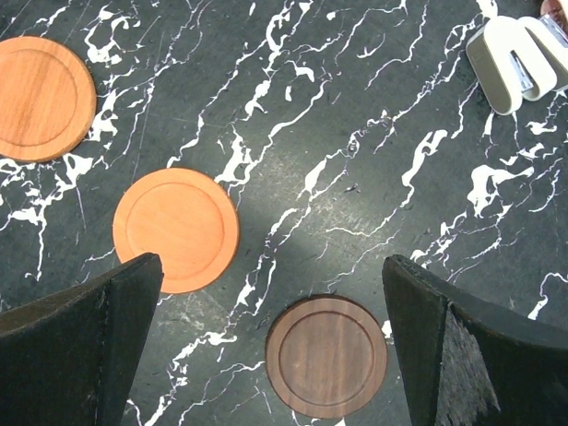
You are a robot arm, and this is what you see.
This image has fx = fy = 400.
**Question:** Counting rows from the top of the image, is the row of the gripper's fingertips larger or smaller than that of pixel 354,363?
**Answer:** The row number is smaller for the gripper's fingertips.

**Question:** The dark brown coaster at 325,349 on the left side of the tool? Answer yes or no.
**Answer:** No

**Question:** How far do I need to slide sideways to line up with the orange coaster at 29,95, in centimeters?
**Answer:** Looks like 17.6 centimeters to the left.

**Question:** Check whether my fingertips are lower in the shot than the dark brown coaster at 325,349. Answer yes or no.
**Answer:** No.

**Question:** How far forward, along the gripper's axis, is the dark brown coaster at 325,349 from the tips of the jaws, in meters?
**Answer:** Close to 0.029 meters.

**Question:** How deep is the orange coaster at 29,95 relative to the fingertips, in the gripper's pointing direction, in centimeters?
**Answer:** About 16.7 centimeters.

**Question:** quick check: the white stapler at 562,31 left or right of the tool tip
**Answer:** Right for the white stapler at 562,31.

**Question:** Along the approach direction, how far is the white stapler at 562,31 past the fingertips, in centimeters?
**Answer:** It's 20.0 centimeters.

